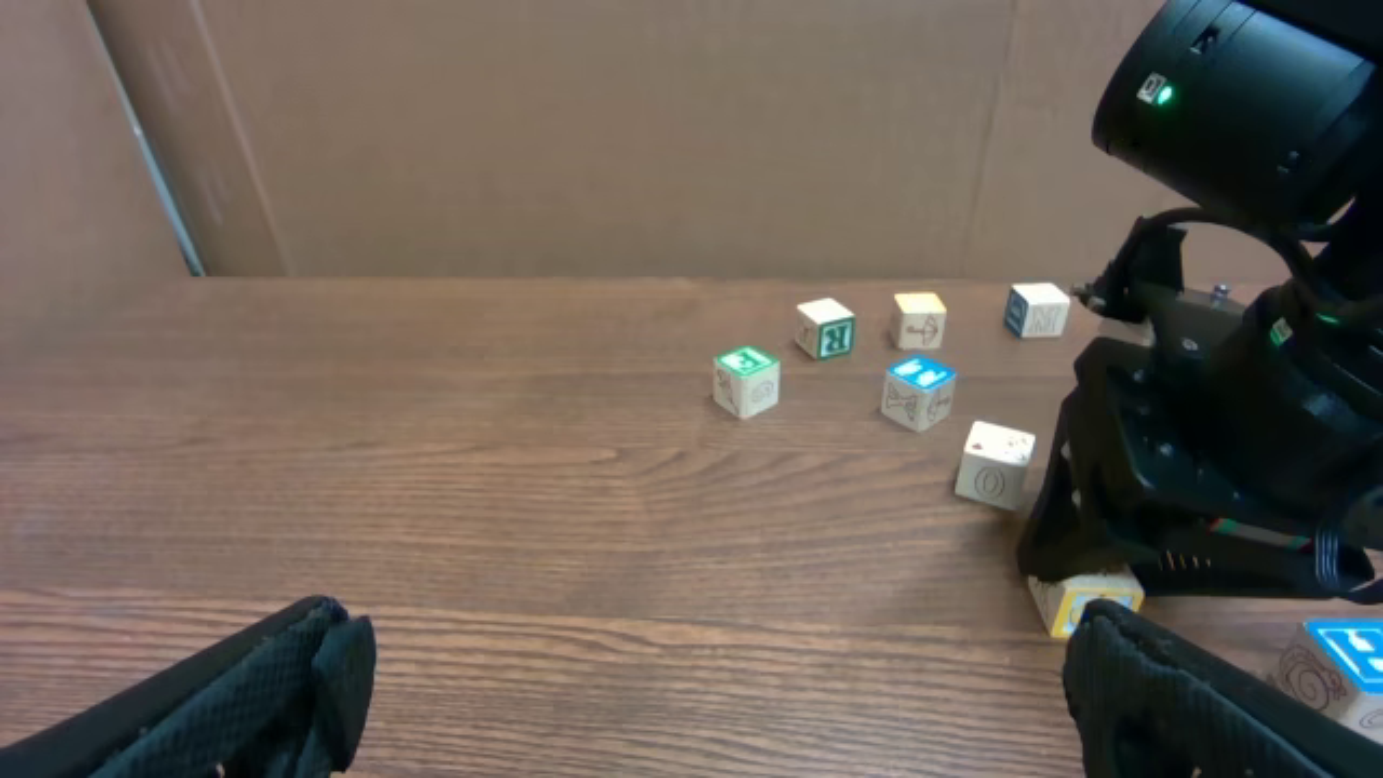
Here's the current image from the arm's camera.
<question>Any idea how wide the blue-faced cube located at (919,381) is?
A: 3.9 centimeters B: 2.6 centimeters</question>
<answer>A</answer>
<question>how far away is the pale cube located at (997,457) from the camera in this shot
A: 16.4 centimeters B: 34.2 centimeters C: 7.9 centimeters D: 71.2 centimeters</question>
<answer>B</answer>
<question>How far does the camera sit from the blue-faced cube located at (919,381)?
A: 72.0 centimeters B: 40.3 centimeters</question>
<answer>B</answer>
